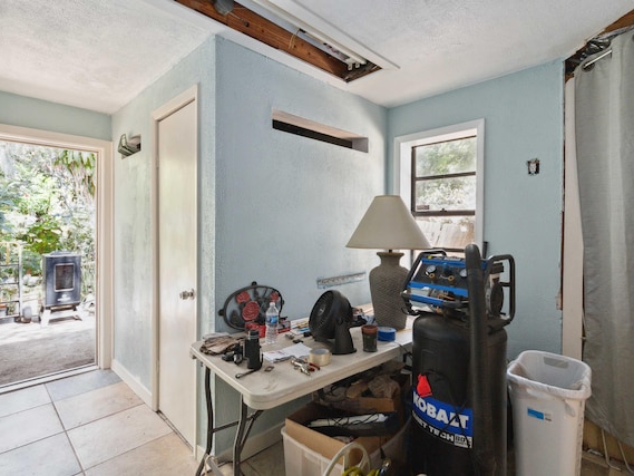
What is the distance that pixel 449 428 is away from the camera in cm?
143

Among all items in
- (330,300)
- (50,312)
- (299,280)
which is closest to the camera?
(330,300)

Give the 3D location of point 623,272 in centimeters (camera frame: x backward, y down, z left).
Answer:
(-179, 19, -168)

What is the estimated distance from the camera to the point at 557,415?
1518 millimetres

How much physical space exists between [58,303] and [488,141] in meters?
6.14

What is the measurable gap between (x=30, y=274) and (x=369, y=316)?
592cm

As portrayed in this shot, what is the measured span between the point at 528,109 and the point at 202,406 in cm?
289

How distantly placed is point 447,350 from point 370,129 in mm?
2040

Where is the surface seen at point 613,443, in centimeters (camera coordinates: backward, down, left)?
(-192, 120, -173)

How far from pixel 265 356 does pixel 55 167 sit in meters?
6.46

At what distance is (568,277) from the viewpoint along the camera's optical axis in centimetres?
206

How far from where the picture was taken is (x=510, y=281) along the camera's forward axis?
1.65 m

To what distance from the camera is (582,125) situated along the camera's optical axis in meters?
1.99

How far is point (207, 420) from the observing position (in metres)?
1.80

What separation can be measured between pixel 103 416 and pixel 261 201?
202 cm

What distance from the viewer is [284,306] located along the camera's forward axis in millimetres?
2195

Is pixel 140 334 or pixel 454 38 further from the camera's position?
pixel 140 334

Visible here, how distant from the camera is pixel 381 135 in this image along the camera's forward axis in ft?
9.79

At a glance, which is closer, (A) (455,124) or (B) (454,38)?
(B) (454,38)

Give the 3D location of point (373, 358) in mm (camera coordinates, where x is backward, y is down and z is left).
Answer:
(-1609, 595, -280)

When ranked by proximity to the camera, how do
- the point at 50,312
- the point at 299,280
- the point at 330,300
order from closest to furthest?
1. the point at 330,300
2. the point at 299,280
3. the point at 50,312

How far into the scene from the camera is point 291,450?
1.58 m
